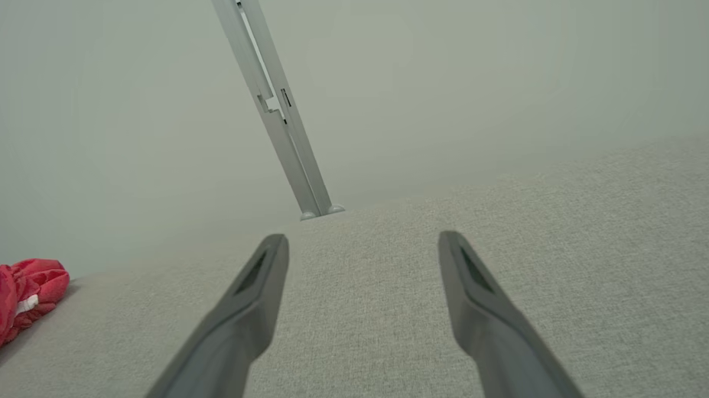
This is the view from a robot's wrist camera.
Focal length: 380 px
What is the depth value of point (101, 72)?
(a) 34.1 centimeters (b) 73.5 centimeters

b

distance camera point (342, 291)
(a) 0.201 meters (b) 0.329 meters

b

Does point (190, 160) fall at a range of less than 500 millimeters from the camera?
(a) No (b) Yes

a

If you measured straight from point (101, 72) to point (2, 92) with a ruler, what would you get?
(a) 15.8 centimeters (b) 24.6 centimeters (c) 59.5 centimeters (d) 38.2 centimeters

b

